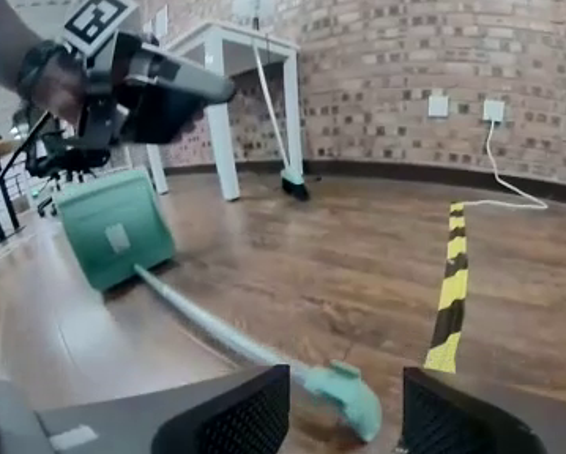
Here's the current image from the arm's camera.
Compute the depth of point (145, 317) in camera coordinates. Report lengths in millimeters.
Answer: Around 390 mm
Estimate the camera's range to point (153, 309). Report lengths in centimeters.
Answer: Around 41.0 cm
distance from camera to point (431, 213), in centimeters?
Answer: Around 65.7 cm
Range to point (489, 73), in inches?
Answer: Around 27.5 in
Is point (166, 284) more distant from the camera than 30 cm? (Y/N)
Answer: Y
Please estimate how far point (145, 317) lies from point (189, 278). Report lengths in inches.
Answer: Around 5.1 in
